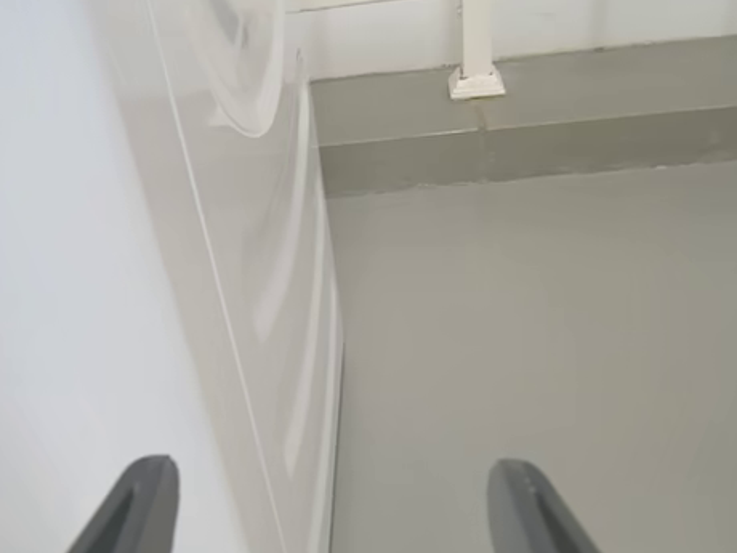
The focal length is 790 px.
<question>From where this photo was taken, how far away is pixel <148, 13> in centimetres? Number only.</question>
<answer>25.6</answer>
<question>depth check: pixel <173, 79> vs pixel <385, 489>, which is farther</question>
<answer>pixel <385, 489></answer>
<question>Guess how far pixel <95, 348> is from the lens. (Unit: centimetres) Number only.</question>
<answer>26.7</answer>
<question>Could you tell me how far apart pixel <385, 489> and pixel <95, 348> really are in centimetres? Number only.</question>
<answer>40.8</answer>
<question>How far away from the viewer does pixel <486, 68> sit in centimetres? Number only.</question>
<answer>115.6</answer>
